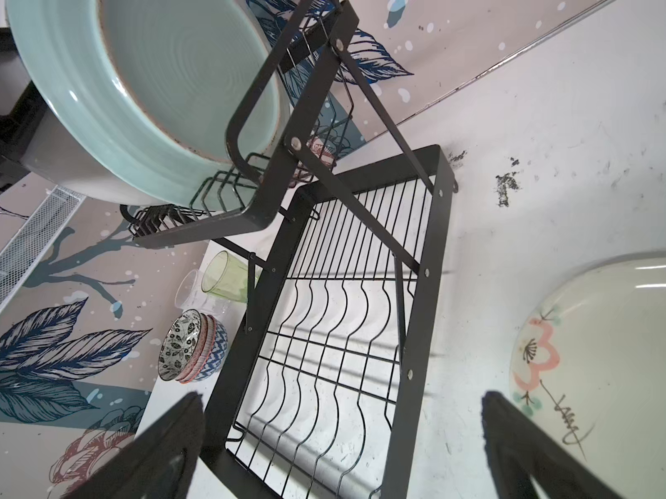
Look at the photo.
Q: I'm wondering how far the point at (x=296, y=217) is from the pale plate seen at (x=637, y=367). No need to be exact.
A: 46 centimetres
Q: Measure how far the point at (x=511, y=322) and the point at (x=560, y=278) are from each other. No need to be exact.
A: 6 centimetres
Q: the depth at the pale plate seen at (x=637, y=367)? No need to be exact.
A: 20 centimetres
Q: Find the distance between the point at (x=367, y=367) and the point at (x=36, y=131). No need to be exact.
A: 35 centimetres
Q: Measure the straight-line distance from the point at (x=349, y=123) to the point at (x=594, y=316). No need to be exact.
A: 51 centimetres
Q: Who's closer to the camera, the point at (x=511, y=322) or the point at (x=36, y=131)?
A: the point at (x=36, y=131)
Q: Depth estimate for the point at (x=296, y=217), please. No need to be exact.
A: 52 centimetres
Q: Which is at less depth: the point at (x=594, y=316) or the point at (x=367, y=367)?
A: the point at (x=594, y=316)
